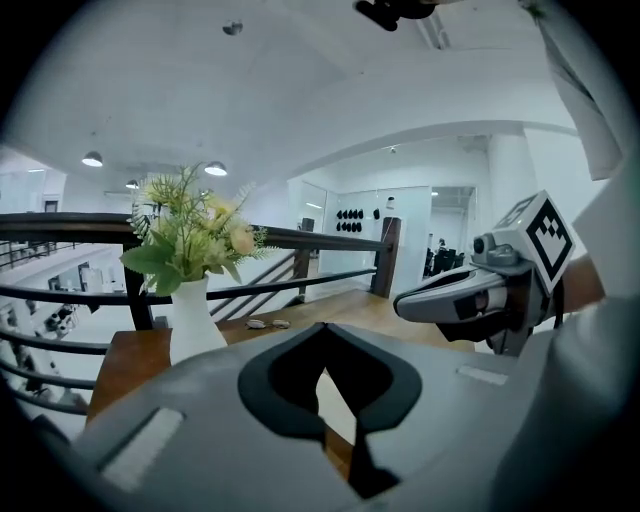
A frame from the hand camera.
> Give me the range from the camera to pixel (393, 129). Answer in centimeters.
117.9 centimeters.
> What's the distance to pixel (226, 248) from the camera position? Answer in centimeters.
16.9 centimeters.
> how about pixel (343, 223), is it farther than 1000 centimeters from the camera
No.
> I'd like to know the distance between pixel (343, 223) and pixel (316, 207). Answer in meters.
0.873 meters.
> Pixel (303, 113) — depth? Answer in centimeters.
217.9 centimeters.
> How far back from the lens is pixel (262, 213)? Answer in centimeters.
385.3 centimeters.
